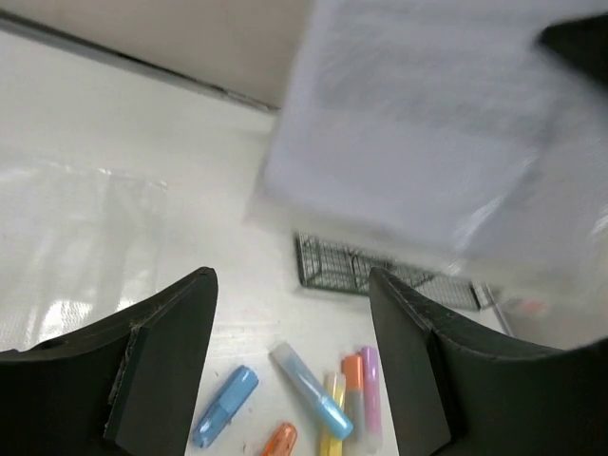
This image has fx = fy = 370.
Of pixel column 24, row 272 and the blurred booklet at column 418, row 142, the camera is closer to the blurred booklet at column 418, row 142.
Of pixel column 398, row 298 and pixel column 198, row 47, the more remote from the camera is pixel column 198, row 47.
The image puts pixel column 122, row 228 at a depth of 404 millimeters.
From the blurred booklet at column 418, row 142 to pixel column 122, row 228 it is 322 millimeters.
